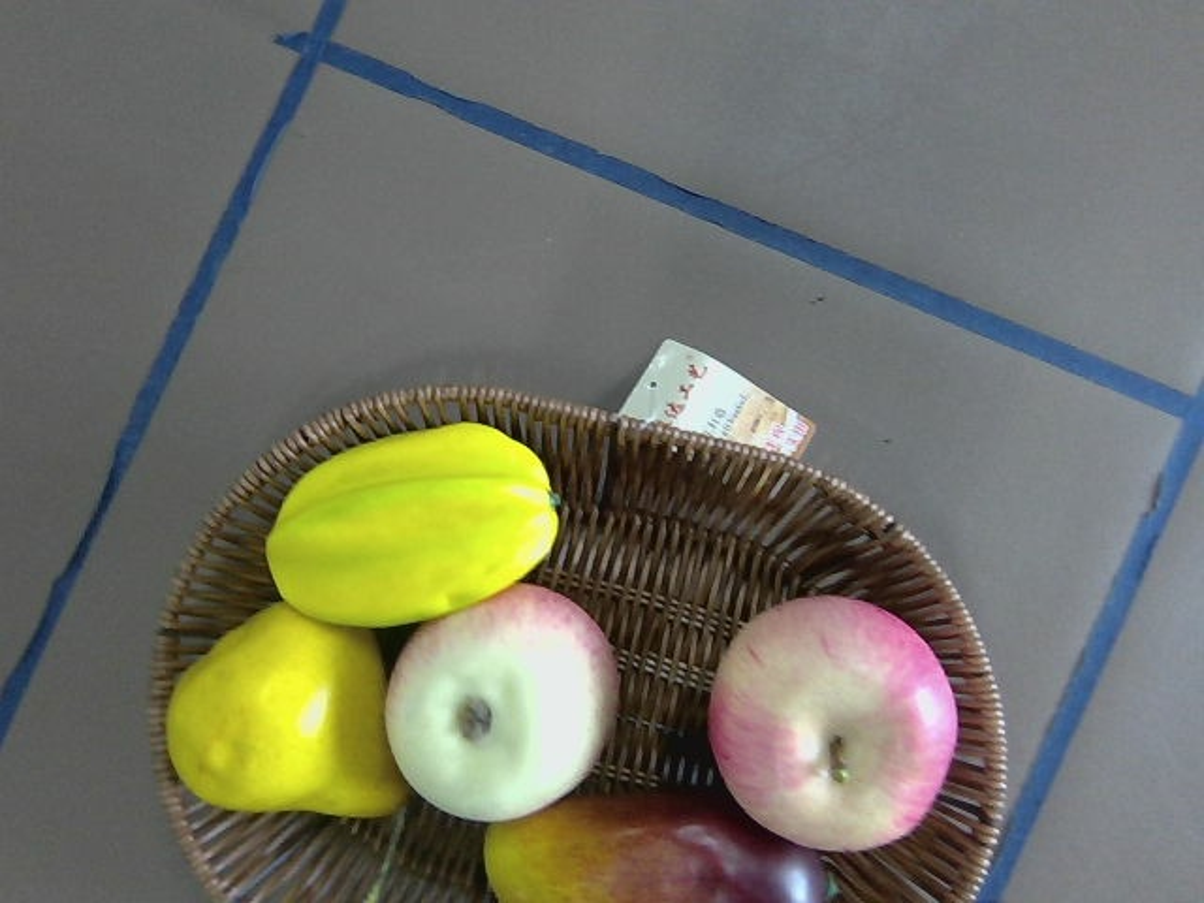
the pink apple seen at 834,710 z distance from camera: 11 inches
the pink apple seen at 834,710 breadth: 3 inches
